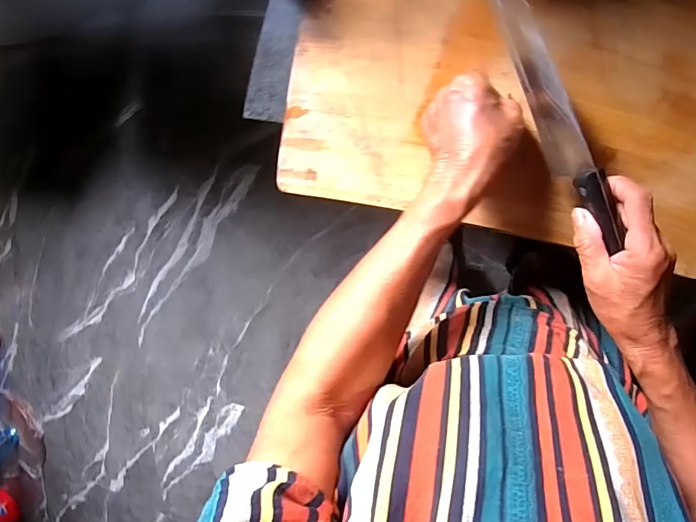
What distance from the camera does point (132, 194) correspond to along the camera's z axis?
1477 mm

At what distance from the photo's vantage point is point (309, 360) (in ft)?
1.034

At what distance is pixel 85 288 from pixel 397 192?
64.79 inches

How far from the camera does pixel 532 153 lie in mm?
402

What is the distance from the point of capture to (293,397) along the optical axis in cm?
30.4

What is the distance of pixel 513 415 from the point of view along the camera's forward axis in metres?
0.268

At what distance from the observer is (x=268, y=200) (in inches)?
51.92

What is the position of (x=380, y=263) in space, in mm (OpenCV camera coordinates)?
(22, 2, 325)

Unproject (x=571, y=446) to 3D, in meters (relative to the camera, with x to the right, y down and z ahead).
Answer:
(0.133, 0.111, 0.247)

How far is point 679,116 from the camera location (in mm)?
346

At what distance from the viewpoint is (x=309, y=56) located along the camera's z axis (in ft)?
1.406

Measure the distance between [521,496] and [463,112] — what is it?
260mm

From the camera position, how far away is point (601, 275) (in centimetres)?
29.5

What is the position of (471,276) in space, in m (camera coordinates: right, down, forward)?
(0.330, 0.040, 1.241)

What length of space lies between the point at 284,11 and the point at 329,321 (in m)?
0.330

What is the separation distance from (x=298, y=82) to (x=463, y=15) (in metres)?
0.165
